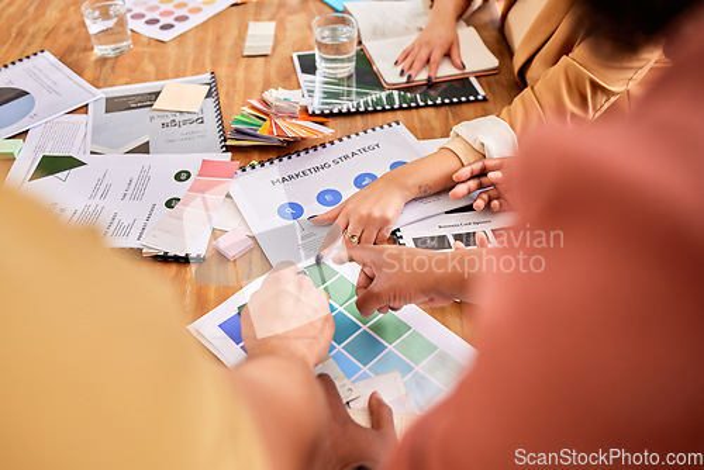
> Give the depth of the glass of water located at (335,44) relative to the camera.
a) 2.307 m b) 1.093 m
b
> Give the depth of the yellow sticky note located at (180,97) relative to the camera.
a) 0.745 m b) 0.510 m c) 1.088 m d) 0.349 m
c
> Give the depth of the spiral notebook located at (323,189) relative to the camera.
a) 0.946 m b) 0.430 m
a
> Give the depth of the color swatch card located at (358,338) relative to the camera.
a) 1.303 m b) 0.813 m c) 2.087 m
b
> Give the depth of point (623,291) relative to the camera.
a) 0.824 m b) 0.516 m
b
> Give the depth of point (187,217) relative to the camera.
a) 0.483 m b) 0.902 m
b
